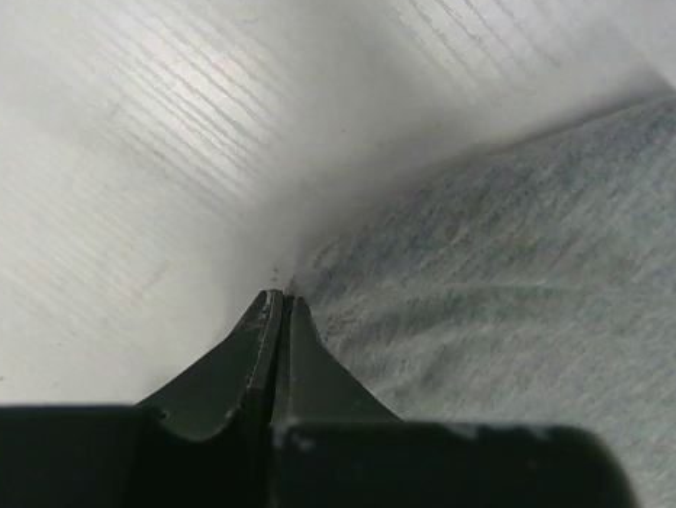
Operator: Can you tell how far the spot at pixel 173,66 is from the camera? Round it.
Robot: 6 inches
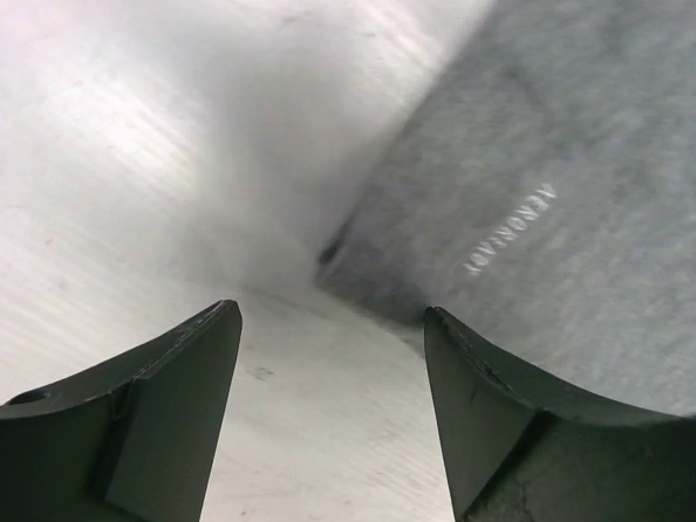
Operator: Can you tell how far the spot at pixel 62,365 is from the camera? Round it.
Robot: 7 inches
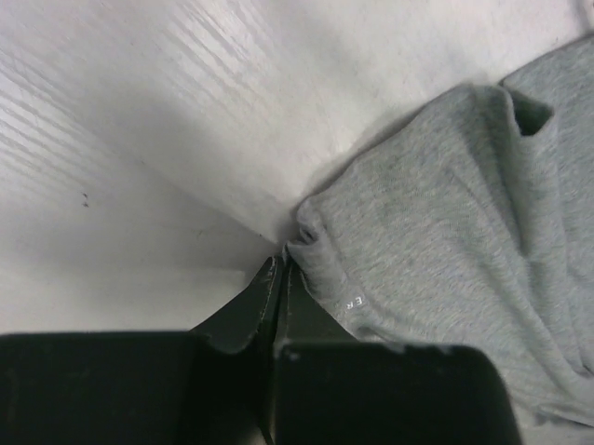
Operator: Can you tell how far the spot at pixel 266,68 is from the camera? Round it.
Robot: 4 inches
